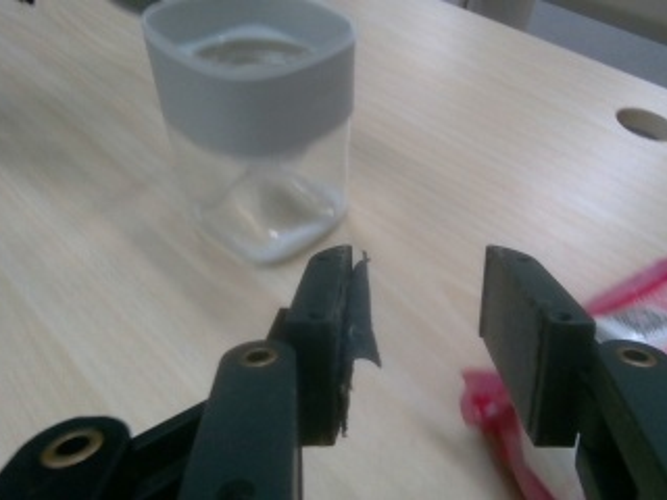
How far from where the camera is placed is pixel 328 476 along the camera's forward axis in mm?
170

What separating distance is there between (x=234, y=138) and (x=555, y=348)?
0.468ft

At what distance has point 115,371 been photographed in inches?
7.79

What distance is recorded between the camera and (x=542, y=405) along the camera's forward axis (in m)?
0.072

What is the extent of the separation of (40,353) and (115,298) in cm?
3.6

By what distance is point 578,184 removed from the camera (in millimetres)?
291

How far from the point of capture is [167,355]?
0.203 m

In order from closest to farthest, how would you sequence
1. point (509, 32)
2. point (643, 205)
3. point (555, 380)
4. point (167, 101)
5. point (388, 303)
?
1. point (555, 380)
2. point (167, 101)
3. point (388, 303)
4. point (643, 205)
5. point (509, 32)

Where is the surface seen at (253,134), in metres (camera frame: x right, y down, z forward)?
(-0.030, -0.044, 0.175)

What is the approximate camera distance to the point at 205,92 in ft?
0.549

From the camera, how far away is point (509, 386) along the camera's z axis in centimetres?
8.3

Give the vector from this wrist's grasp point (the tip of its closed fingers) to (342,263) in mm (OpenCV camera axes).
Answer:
(-17, -4, -17)

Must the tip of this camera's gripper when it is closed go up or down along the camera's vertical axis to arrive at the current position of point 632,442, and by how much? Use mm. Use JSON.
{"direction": "down", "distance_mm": 17}

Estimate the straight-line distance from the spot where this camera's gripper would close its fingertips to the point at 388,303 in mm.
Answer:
114

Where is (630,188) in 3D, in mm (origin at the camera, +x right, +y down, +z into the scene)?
(203, -42, 291)

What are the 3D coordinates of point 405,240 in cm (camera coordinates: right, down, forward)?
(4.1, -0.5, 25.2)

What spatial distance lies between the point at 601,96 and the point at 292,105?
0.331 metres

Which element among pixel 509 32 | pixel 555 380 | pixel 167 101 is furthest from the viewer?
pixel 509 32

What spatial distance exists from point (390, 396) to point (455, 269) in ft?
0.267

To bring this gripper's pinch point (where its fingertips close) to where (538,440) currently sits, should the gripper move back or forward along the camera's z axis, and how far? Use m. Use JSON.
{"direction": "back", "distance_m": 0.038}

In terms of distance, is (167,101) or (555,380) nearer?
(555,380)

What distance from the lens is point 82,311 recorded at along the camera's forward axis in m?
0.218

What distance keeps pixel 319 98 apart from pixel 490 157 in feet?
0.566

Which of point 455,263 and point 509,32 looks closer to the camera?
point 455,263

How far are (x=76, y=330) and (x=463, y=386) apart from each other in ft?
0.568

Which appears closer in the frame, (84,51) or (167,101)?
(167,101)

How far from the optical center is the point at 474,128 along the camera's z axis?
0.332m
